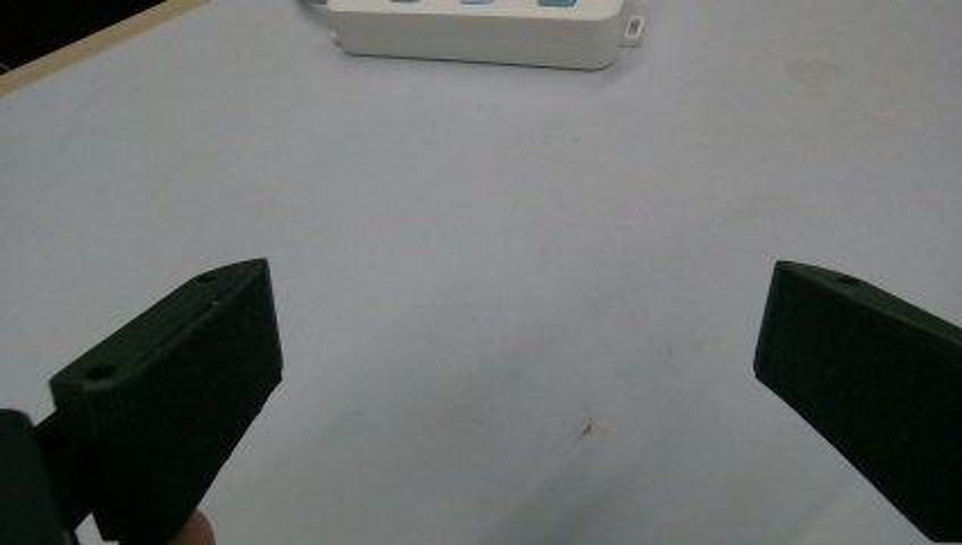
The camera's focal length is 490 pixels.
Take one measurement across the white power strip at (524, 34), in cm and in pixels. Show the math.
Actual size ≈ 17.0 cm
Edges: (336, 34), (640, 34)
Size in the image = 640 − 336 = 304 px
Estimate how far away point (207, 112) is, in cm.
28.5
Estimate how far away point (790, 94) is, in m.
0.224
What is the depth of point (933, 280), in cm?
16.6
